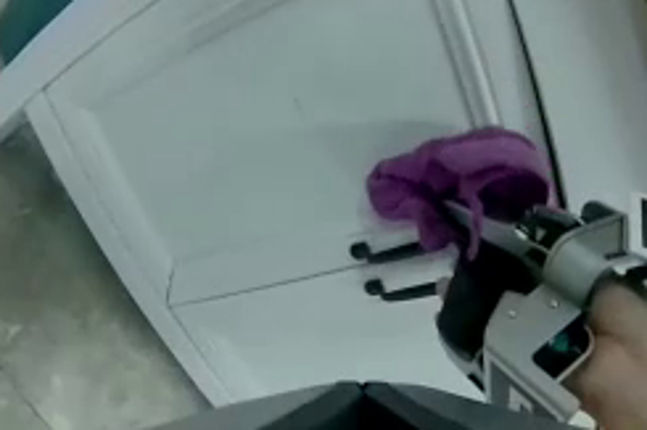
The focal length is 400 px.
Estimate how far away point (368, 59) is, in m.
0.291
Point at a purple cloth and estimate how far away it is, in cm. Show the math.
Location: (495, 172)
Endpoints: (440, 137), (479, 229)
Size in the image = sqrt((479 - 440)**2 + (229 - 137)**2) = 100 px
Physical size ~ 7.2 cm
Depth = focal length * physical size / size in the image = 400 * 7.2 / 100 = 28.8 cm
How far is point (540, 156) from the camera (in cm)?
27.9
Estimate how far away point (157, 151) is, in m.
0.366
